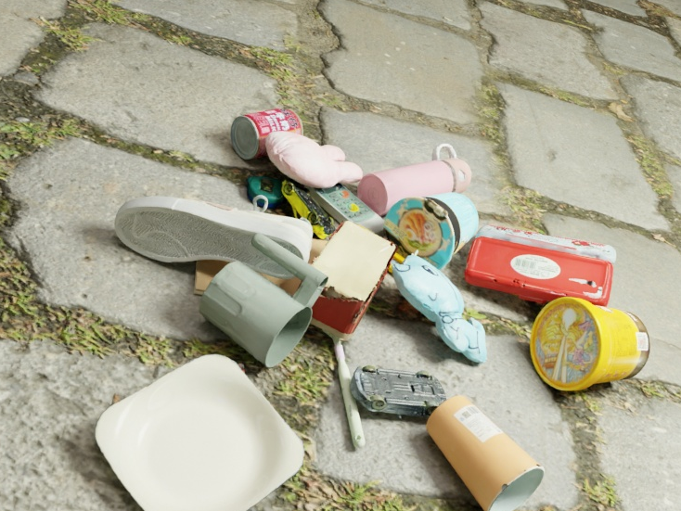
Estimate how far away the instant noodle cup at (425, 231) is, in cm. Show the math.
Opposite edges: (384, 225), (478, 225)
Physical size parallel to the image plane ~ 13.5 cm
Size in the image = 478 - 384 = 94 px
Focal length ~ 850 px
Distance = focal length * physical size / size in the image = 850 * 13.5 / 94 = 122.1 cm
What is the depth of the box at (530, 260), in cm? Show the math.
Opposite edges: (467, 256), (612, 281)
Physical size parallel to the image plane ~ 20.9 cm
Size in the image = sqrt((612 - 467)**2 + (281 - 256)**2) = 147 px
Distance = focal length * physical size / size in the image = 850 * 20.9 / 147 = 120.9 cm
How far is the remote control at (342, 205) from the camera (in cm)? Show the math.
Opposite edges: (310, 189), (382, 231)
Physical size parallel to the image plane ~ 12.2 cm
Size in the image = sqrt((382 - 310)**2 + (231 - 189)**2) = 83 px
Distance = focal length * physical size / size in the image = 850 * 12.2 / 83 = 124.9 cm
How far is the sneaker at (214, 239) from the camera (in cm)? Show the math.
Opposite edges: (115, 222), (310, 249)
Physical size parallel to the image plane ~ 24.1 cm
Size in the image = sqrt((310 - 115)**2 + (249 - 222)**2) = 197 px
Distance = focal length * physical size / size in the image = 850 * 24.1 / 197 = 104.0 cm
